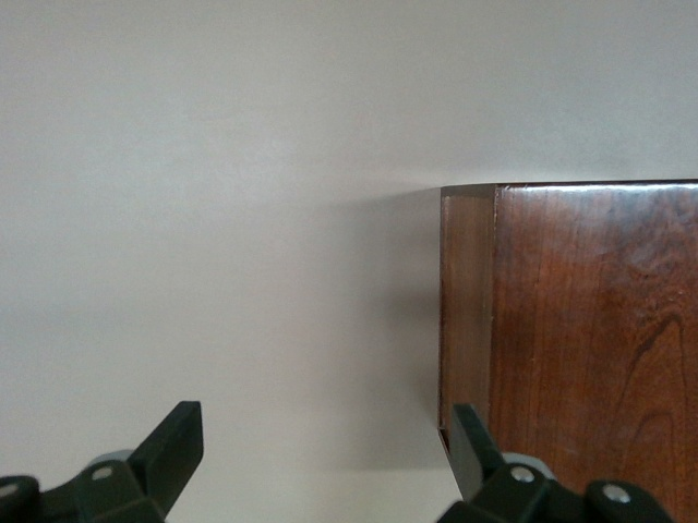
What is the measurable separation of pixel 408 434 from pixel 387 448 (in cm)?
3.7

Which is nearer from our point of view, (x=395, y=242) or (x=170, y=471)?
(x=170, y=471)

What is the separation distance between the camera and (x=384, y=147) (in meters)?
0.539

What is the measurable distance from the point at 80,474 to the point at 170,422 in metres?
0.027

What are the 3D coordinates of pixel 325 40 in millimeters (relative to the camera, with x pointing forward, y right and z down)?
(518, -33, -278)

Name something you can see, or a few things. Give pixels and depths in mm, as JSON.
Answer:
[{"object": "box", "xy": [589, 349], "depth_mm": 365}]

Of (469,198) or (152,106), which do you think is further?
(152,106)

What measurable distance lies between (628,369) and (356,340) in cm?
31.8

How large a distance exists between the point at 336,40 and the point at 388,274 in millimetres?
300

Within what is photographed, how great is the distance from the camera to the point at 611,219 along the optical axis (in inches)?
13.66

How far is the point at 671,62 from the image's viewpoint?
1.726ft

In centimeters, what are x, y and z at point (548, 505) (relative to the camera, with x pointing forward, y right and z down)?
(9.9, 4.6, 5.6)

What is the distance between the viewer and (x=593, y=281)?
0.355 metres

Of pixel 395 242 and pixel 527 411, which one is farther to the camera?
pixel 395 242

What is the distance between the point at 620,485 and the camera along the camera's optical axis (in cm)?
10.1

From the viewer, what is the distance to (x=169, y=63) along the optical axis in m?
0.520

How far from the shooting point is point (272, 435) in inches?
23.64

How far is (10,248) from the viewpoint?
0.555 meters
